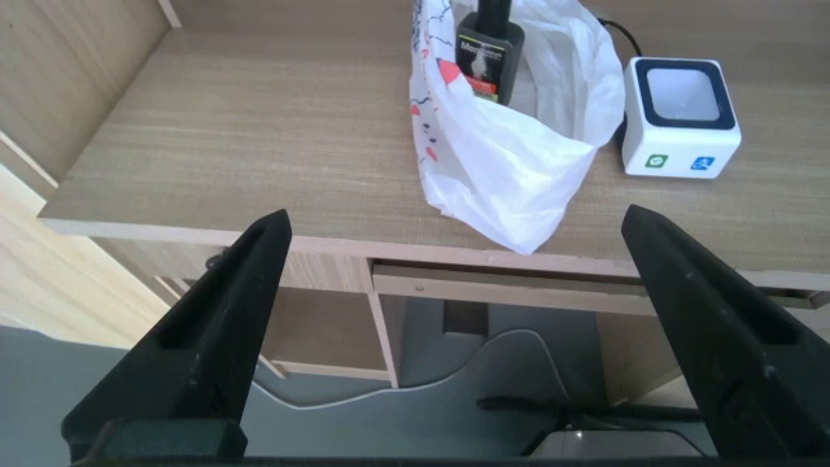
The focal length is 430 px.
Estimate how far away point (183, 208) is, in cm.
39.8
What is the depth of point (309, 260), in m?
0.442
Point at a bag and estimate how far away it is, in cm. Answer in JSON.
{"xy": [506, 156], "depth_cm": 29.7}
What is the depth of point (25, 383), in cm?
100.4
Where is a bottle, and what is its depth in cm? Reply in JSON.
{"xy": [490, 36], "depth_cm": 38.1}
